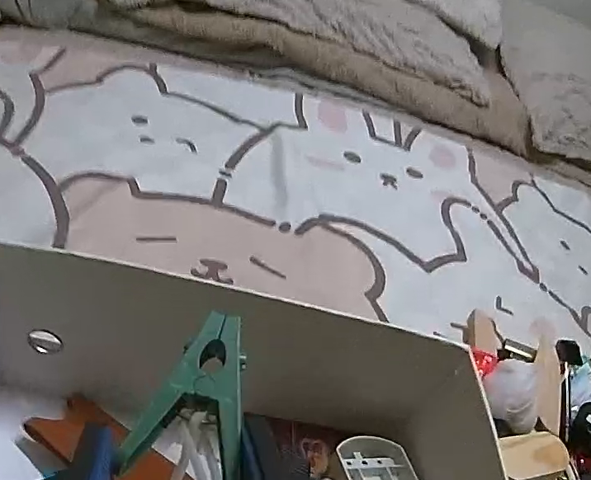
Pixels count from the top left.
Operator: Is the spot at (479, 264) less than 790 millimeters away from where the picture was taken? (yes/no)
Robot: Yes.
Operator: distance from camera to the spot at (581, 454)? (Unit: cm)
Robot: Its depth is about 36.6 centimeters.
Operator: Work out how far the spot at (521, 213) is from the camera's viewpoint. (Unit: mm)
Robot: The camera is 679 millimeters from the spot at (521, 213).
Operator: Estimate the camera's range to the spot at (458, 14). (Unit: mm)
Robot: That's 895 millimeters.
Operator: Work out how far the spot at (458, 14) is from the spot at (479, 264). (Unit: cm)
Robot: I'd say 59.1 centimeters.
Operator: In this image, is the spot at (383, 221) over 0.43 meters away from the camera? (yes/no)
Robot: Yes.
